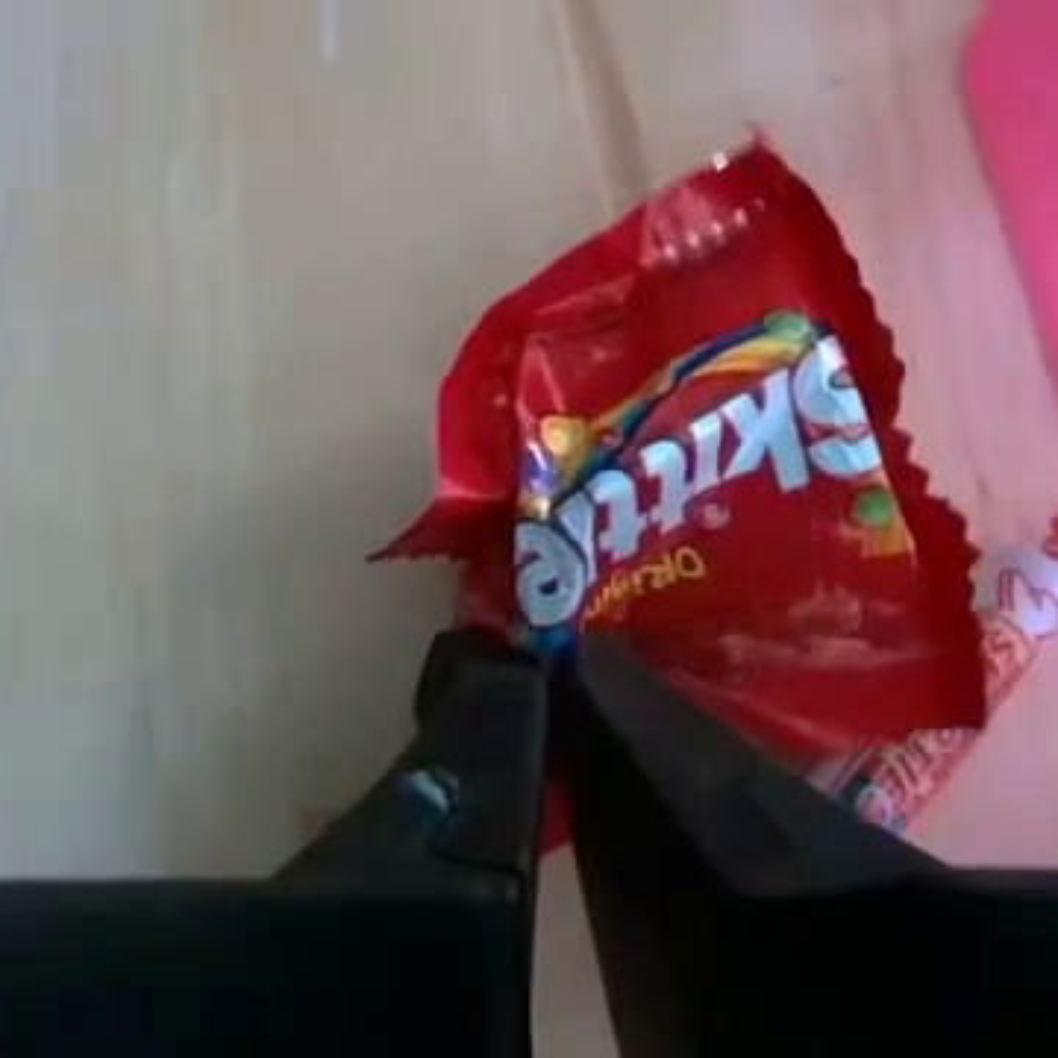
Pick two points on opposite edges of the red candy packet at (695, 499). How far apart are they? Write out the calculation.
Actual size ≈ 5.1 cm
Endpoints: (463, 591), (895, 421)
Size in the image = √((895 − 463)² + (591 − 421)²) = 464 px
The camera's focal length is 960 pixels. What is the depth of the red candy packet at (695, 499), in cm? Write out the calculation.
Distance = focal length × actual size ÷ size in the image = 960 × 5.1 ÷ 464 = 10.6 cm
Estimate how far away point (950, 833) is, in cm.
12.2
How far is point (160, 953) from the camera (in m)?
0.04
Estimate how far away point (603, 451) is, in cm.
10.2
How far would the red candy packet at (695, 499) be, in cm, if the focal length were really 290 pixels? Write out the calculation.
Distance = focal length × actual size ÷ size in the image = 290 × 5.1 ÷ 464 = 3.2 cm
